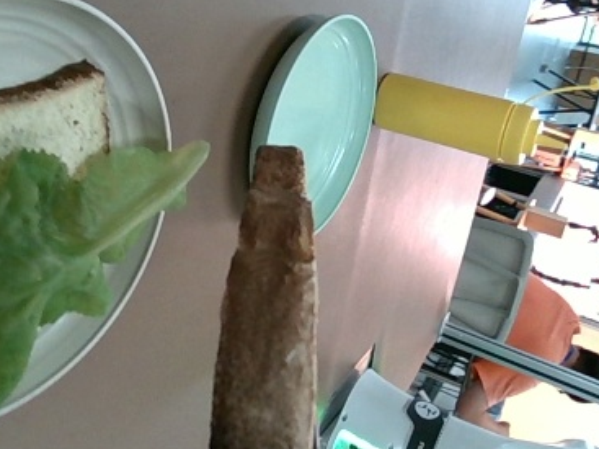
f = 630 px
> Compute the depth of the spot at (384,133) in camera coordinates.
about 30.1 in
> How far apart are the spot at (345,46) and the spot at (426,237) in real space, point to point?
about 25.8 in
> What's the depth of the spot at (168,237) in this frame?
about 17.1 in
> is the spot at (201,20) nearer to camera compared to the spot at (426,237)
yep
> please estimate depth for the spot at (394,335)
about 45.9 in
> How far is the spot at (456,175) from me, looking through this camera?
about 48.4 in
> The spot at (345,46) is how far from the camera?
about 21.8 in
